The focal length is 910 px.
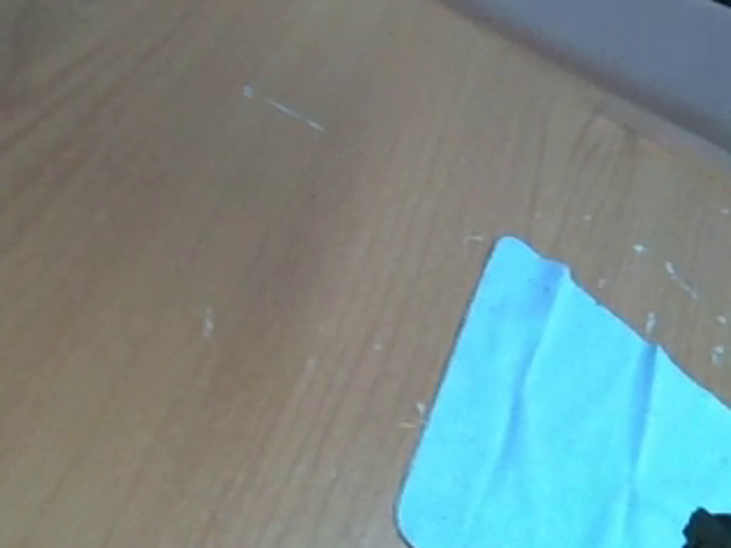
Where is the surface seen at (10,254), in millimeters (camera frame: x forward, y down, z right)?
(239, -5, -97)

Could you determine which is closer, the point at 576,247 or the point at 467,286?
the point at 467,286

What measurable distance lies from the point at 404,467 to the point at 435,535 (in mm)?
22

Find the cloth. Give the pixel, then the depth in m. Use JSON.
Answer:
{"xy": [572, 477], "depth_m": 0.327}

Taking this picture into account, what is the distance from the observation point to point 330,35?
0.35 meters

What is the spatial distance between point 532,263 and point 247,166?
123 mm

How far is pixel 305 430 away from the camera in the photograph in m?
0.27

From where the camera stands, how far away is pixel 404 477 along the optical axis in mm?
286

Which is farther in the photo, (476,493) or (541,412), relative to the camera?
(541,412)

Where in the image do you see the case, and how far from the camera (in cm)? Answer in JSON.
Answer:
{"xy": [699, 35], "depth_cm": 11.6}

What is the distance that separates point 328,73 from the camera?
34.1cm

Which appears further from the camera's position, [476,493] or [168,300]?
[476,493]

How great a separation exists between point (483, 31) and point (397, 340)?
16.9cm

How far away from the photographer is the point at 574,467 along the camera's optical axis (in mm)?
329

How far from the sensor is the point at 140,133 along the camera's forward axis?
28.0 centimetres

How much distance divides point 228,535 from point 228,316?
0.210 ft

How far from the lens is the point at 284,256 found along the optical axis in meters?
0.29

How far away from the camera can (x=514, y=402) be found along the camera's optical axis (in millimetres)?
326

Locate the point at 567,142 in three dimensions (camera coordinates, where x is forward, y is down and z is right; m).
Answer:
(0.408, -0.057, 0.086)
